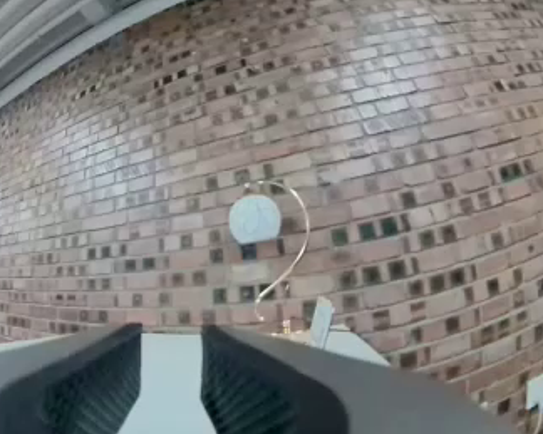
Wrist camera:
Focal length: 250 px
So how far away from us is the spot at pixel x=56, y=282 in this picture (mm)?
777
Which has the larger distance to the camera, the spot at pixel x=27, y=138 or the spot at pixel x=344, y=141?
spot at pixel x=27, y=138
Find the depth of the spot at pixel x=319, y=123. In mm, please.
840
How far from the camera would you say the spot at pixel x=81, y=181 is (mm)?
875
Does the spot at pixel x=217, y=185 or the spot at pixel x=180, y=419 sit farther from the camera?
spot at pixel x=217, y=185
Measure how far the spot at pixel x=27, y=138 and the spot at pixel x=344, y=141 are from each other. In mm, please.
1687
